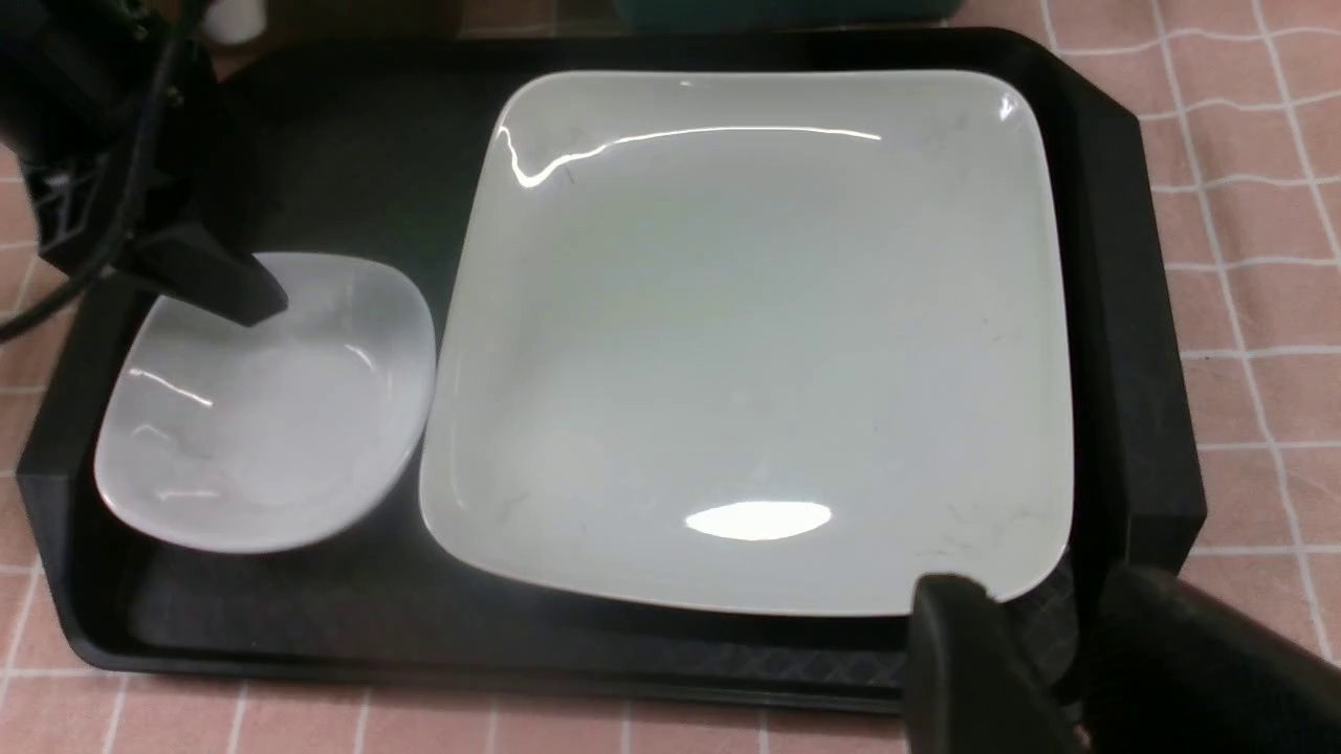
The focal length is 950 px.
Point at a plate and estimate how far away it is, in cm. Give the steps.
Location: (751, 417)
Edge pixels: (443, 344), (1066, 342)
Size in pixels = sqrt((1066 - 443)**2 + (344 - 342)**2) = 623 px
Real size ~ 24.0 cm
Depth = focal length * real size / size in pixels = 950 * 24.0 / 623 = 36.6 cm
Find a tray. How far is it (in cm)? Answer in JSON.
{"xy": [360, 608], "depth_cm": 35.8}
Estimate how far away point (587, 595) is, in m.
0.332
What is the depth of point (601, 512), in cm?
36.0
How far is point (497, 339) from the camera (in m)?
0.384
